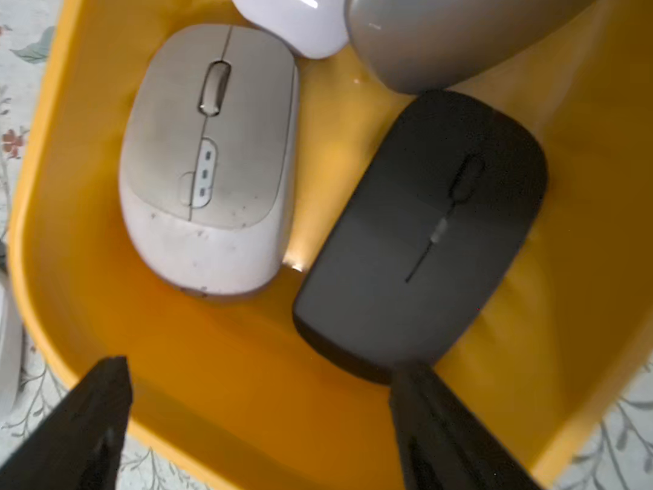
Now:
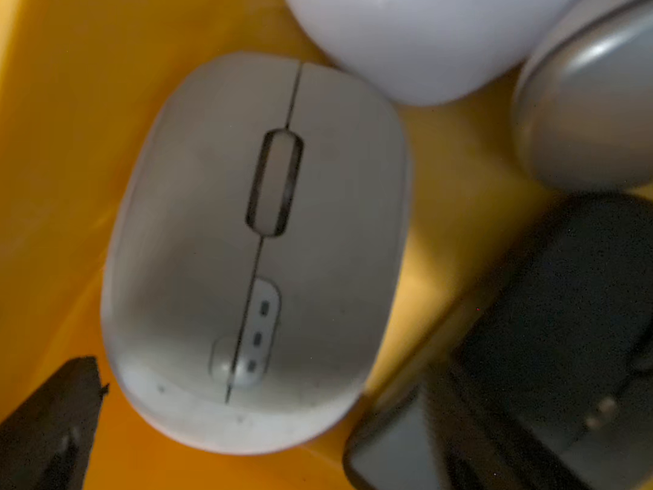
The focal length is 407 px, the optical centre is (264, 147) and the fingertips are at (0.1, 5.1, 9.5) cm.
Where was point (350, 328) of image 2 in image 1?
[262, 171]
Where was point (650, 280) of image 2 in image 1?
[459, 140]
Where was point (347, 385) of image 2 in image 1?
[265, 213]
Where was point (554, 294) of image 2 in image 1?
[398, 155]
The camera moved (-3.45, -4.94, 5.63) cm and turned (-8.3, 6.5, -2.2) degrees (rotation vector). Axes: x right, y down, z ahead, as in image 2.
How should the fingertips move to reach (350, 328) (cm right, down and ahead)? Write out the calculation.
Match in image 1: (262, 171)
Lens distortion: small
Corrected for the turn = (262, 171) rotated by (8.3, -6.5, 2.2) degrees = (216, 111)
Parallax in y = 111 − 328 = -217 px
Pixels from centre = 111 − 147 = -36 px
Depth = (focal length × move down − pixels from centre × move ahead) ÷ parallax = (407 × (-4.94) − (-36) × 5.63) ÷ (-217) = (-2010.58 − (-202.68)) ÷ (-217) = -1807.9 ÷ (-217) = 8.3 cm
Right of the camera ≈ 1.8 cm
Down from the camera ≈ 3.5 cm
From the fingertips = (right, down, depth) − fingertips = (1.8, 3.5, 8.3) − (0.1, 5.1, 9.5) = (1.7, -1.6, -1.2) cm
Between the fingers? no
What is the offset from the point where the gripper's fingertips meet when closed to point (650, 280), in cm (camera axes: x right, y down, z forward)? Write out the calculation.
Match in image 1: (459, 140)
Lens distortion: small
Corrected for the turn = (459, 140) rotated by (8.3, -6.5, 2.2) degrees = (408, 89)
Parallax in x = 408 − 650 = -242 px
Pixels from centre = 408 − 264 = 144 px
Depth = (focal length × move right − pixels from centre × move ahead) ÷ parallax = (407 × (-3.45) − 144 × 5.63) ÷ (-242) = (-1404.15 − 810.72) ÷ (-242) = -2214.87 ÷ (-242) = 9.2 cm
Right of the camera ≈ 8.8 cm
Down from the camera ≈ 2.8 cm
From the fingertips = (right, down, depth) − fingertips = (8.8, 2.8, 9.2) − (0.1, 5.1, 9.5) = (8.7, -2.3, -0.3) cm
Between the fingers? no
